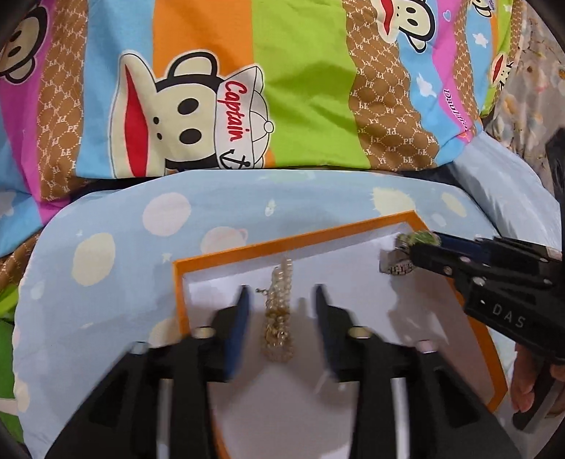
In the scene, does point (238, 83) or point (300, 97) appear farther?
point (300, 97)

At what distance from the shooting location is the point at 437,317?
0.15m

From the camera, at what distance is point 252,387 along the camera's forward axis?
0.359ft

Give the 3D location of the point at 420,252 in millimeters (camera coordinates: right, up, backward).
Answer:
(97, -16, -136)

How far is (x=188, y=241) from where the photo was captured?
168 mm

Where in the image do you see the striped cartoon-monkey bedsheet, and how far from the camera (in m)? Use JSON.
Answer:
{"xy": [245, 116], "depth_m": 0.259}

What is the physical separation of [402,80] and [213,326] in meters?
0.45

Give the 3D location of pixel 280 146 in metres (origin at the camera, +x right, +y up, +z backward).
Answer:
(-0.002, 0.108, -0.278)

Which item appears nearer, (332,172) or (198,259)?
(198,259)

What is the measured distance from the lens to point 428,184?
0.29 metres

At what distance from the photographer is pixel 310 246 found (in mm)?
171

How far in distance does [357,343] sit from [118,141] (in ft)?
0.99

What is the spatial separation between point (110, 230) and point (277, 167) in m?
0.20

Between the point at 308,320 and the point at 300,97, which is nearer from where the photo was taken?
the point at 308,320

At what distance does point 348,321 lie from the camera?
87mm

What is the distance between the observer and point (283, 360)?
12.3 centimetres

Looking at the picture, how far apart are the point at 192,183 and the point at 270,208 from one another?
8.4 centimetres

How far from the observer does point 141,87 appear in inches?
6.78
